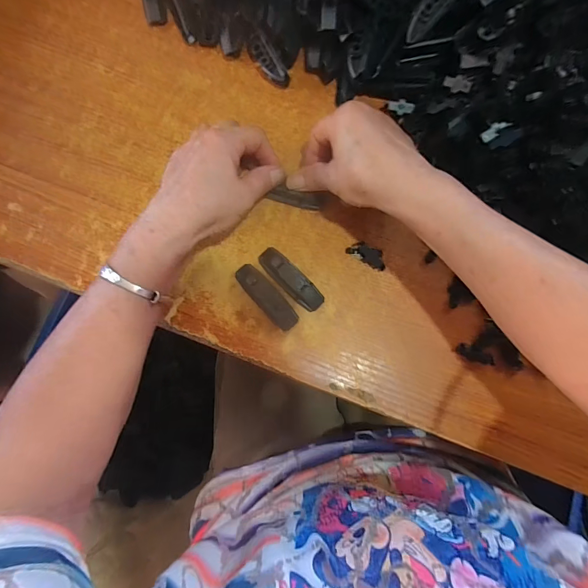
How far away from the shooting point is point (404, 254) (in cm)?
35.0

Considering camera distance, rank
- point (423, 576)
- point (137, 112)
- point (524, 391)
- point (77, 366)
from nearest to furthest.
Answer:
point (423, 576), point (77, 366), point (524, 391), point (137, 112)

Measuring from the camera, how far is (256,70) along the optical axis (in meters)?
0.376

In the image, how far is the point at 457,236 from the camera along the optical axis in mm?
239

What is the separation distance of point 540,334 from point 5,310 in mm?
761

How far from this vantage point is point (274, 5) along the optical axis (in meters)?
0.341

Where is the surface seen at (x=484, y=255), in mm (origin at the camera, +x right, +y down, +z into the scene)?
(126, -25, 235)

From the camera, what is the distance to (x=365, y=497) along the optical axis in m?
0.277

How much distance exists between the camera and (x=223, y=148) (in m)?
0.281

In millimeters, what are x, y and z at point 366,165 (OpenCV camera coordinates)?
(53, -95, 264)

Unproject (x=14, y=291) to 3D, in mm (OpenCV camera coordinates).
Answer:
(-496, -5, 631)

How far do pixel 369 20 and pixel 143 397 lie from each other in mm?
806

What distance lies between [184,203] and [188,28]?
0.786 feet

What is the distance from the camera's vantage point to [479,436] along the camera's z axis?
325 mm

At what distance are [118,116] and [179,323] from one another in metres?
0.226

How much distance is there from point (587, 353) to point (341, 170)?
0.665ft

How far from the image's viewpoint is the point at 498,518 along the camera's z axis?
0.258 meters

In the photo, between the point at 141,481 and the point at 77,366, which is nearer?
the point at 77,366

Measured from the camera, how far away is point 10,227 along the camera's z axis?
0.346 m

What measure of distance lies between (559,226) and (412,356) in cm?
16.2

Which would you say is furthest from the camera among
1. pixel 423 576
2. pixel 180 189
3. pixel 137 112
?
pixel 137 112

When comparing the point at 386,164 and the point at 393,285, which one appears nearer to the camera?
the point at 386,164
